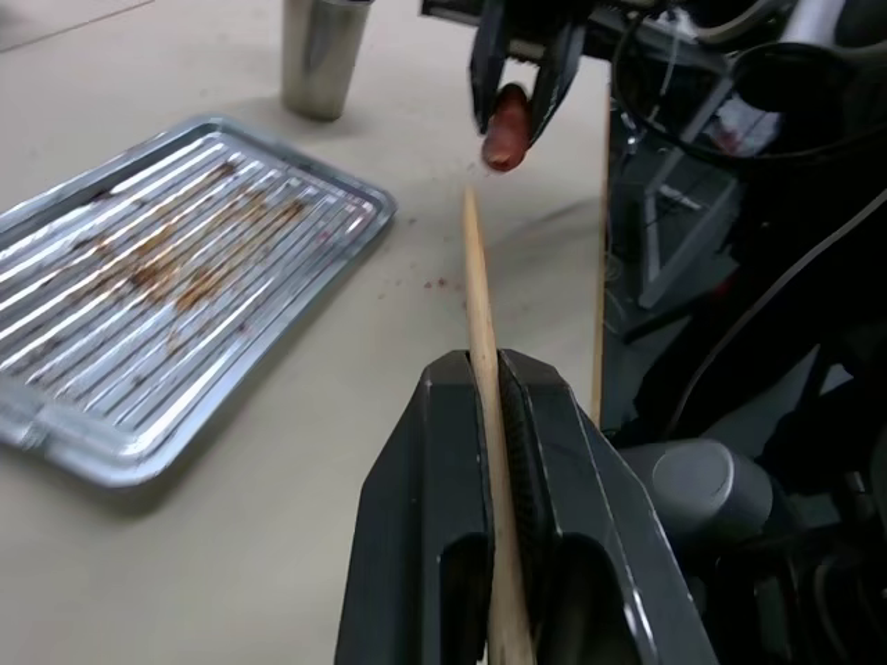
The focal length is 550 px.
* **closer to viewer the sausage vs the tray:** the sausage
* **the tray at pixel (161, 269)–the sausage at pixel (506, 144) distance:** 17 cm
